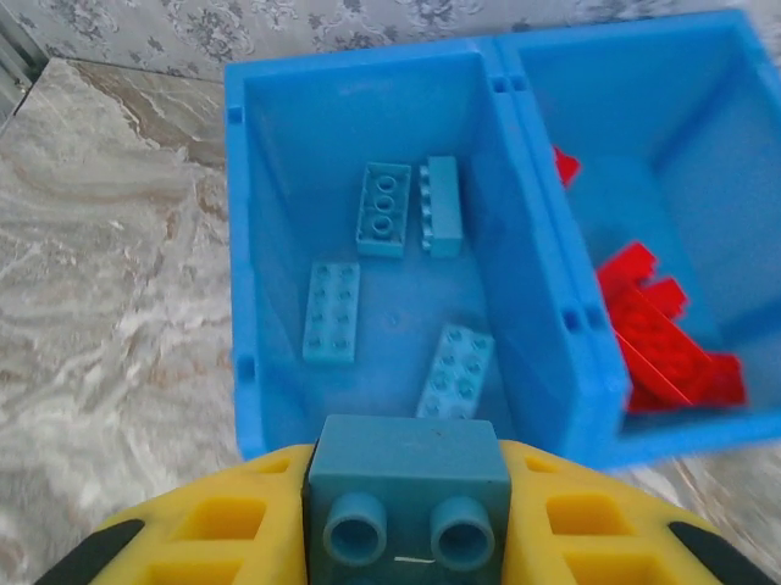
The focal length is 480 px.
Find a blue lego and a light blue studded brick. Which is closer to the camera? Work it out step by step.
Blue lego: pixel (408, 494), depth ≈ 6.8 cm
Light blue studded brick: pixel (441, 200), depth ≈ 31.9 cm
Depths: 6.8 < 31.9
Closer: blue lego
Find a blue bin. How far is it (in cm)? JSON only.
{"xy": [663, 104], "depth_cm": 32.0}
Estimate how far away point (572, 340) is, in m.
0.205
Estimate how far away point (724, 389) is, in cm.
28.3
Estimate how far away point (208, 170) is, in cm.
36.9
